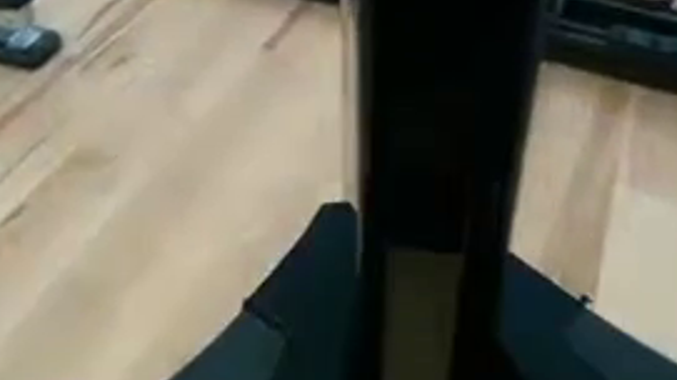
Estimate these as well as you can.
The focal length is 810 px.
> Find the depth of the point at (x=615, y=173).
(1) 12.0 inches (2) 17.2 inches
(2)
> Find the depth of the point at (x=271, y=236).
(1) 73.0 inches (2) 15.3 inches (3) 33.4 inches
(2)
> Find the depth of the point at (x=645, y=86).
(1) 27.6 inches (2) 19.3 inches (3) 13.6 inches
(2)
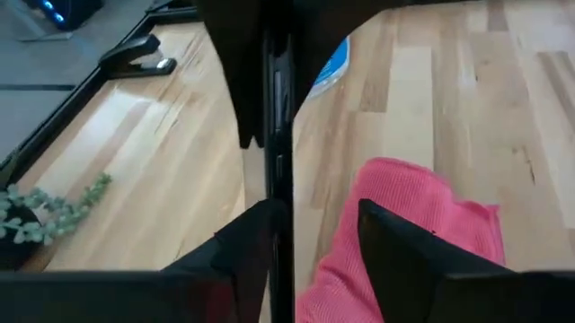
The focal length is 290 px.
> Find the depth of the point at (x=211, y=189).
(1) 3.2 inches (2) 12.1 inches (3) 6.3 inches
(2)
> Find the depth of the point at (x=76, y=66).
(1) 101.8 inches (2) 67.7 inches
(1)
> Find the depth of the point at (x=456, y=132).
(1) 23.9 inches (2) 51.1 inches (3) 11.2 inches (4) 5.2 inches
(3)
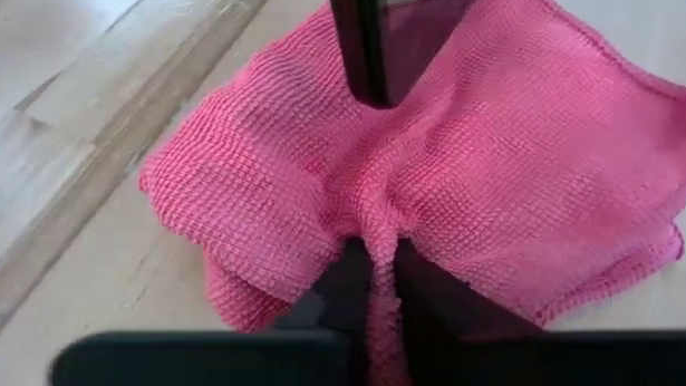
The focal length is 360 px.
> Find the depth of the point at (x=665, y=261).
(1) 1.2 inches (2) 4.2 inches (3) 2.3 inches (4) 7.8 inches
(2)
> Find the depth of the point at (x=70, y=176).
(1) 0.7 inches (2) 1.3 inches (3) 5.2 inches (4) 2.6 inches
(3)
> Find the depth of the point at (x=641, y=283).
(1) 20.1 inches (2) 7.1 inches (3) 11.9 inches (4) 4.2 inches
(4)
